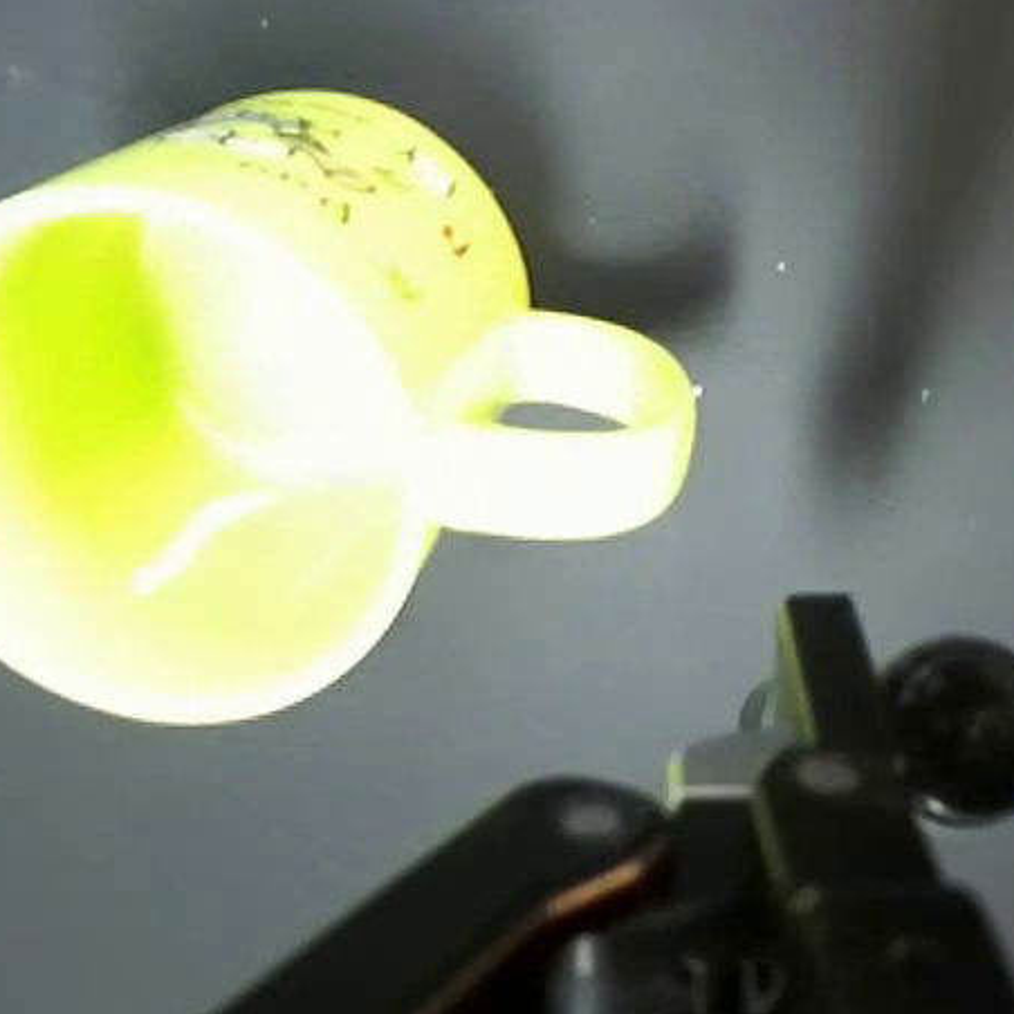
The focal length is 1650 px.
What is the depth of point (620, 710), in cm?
36.3
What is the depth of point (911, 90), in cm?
30.4
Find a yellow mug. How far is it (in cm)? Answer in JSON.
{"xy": [209, 348], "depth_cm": 33.0}
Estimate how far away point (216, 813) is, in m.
0.385
